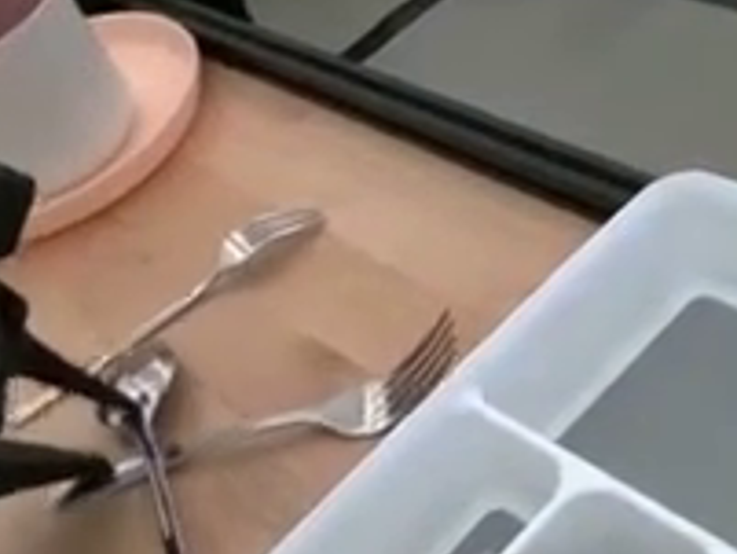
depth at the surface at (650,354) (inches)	17.2
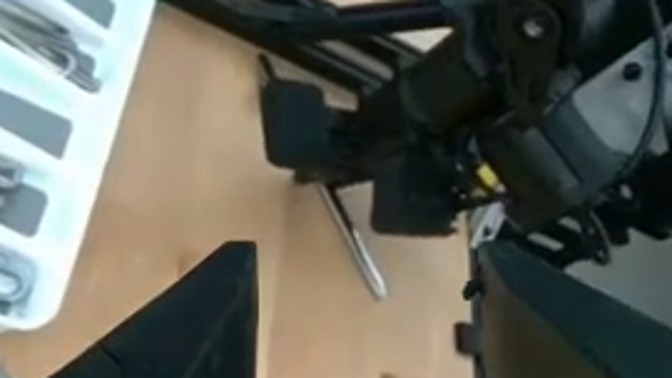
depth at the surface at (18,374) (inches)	17.9
